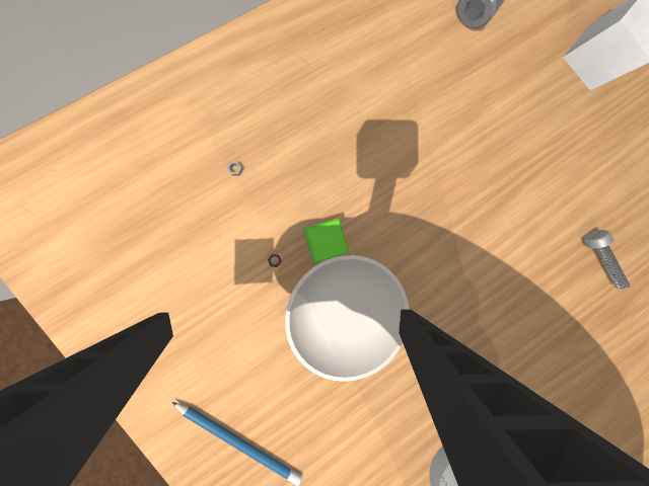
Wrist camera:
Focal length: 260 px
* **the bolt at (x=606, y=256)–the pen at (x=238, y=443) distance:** 0.362 m
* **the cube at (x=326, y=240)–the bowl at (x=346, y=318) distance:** 0.072 m
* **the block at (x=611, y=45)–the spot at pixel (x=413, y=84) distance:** 0.164 m
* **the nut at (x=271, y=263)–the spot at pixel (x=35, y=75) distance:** 1.181 m
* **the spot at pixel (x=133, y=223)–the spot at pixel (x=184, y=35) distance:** 1.014 m
